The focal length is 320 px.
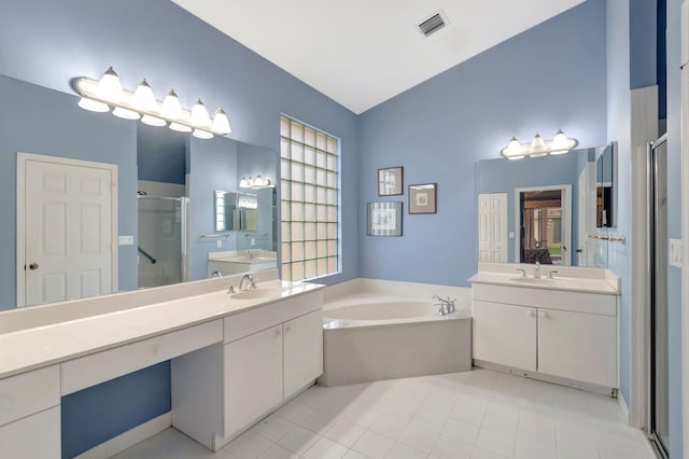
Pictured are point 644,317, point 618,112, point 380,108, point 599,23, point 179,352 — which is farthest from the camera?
point 380,108

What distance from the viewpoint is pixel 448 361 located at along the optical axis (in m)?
2.56

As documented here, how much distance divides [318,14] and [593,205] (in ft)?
8.32

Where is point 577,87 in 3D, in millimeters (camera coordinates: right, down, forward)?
(1994, -1211, 2703)

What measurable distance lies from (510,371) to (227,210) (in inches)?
98.5

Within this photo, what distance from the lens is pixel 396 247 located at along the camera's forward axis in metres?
3.66

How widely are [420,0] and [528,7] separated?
3.43ft

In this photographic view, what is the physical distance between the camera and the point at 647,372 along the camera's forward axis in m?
1.78

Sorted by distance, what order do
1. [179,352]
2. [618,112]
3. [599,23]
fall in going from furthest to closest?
[599,23], [618,112], [179,352]

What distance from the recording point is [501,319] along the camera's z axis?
248 centimetres

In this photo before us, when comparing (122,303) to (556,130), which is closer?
(122,303)

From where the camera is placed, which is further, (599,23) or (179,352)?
(599,23)

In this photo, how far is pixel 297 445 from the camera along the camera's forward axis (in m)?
1.72

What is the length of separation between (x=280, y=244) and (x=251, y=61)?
1500 mm

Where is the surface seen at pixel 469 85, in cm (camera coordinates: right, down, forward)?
(127, -145, 320)

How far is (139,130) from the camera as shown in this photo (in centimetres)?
177

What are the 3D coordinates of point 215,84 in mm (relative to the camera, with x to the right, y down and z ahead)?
(-906, -1020, 2227)

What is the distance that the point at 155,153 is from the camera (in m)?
1.85

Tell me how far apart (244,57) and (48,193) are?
1.64 m

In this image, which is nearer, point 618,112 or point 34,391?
point 34,391

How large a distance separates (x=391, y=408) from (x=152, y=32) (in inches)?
107

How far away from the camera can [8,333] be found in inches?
51.3

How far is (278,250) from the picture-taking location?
2.77m
